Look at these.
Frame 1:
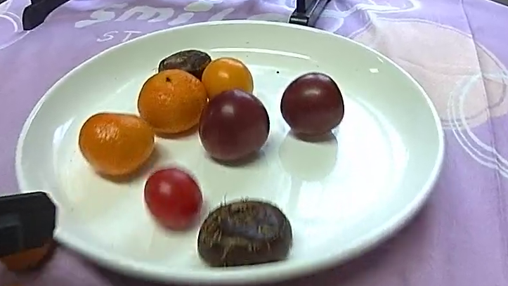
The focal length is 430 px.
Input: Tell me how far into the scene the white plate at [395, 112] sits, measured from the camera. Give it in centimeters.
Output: Maybe 27.1 centimetres.
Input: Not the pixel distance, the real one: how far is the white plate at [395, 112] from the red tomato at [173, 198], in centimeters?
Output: It's about 15.8 centimetres.
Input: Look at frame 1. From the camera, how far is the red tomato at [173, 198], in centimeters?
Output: Roughly 20.2 centimetres from the viewpoint.
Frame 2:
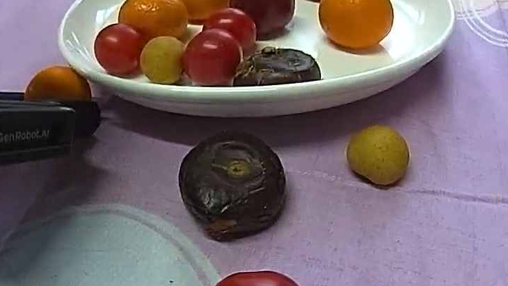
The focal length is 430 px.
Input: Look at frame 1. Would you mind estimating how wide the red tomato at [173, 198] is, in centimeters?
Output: Probably around 2.7 centimetres.
